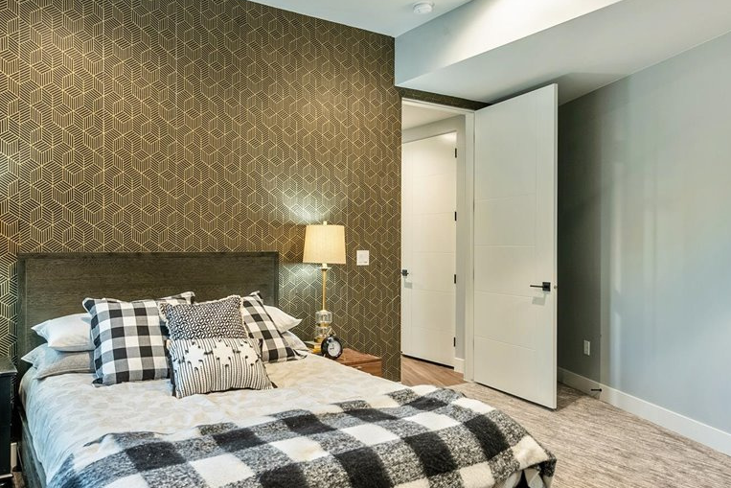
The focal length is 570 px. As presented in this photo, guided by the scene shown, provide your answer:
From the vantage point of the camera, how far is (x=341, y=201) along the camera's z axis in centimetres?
421

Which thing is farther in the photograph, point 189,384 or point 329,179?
point 329,179

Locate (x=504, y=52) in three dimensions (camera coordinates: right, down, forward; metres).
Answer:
(0.88, -1.22, 3.62)

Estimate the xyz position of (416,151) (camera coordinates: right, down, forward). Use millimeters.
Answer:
(531, -968, 5983)

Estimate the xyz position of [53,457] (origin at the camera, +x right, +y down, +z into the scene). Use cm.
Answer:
(-108, 74, 193)

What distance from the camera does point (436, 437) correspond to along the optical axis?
193cm

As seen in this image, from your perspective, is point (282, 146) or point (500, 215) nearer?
point (282, 146)

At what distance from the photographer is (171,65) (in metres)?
3.50

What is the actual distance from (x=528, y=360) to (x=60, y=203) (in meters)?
3.40

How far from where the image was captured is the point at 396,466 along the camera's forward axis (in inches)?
69.7

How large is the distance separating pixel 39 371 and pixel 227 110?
1910 millimetres

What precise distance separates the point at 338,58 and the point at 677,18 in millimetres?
2161

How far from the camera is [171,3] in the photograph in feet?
11.4

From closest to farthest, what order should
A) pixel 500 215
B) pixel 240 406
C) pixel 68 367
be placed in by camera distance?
pixel 240 406 → pixel 68 367 → pixel 500 215

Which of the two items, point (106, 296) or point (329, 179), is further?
point (329, 179)

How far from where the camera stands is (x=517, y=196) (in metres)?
4.53

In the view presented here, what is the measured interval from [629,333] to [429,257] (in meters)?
2.11

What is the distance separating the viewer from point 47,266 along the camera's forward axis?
3.08m

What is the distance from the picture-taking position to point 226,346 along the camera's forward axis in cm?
262

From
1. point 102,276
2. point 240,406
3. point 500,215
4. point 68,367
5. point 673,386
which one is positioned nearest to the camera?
point 240,406

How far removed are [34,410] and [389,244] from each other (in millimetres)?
2695

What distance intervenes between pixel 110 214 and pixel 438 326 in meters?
3.45

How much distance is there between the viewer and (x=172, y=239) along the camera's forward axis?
3500 mm
